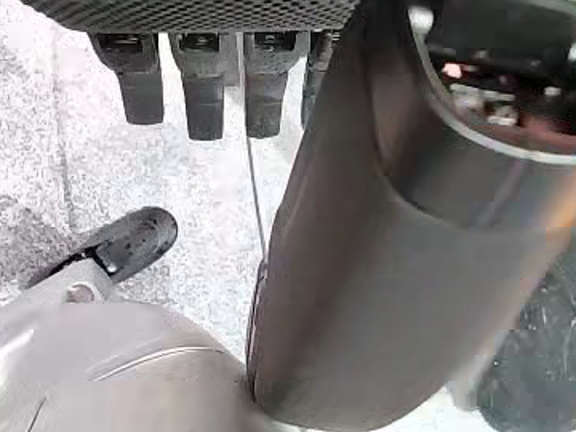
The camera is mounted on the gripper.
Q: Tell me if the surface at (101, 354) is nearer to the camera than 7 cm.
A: No.
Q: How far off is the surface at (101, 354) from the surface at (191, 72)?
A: Approx. 10.3 cm.
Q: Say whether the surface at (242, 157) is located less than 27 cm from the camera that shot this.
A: No.
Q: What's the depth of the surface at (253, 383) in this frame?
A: Approx. 12.2 cm.
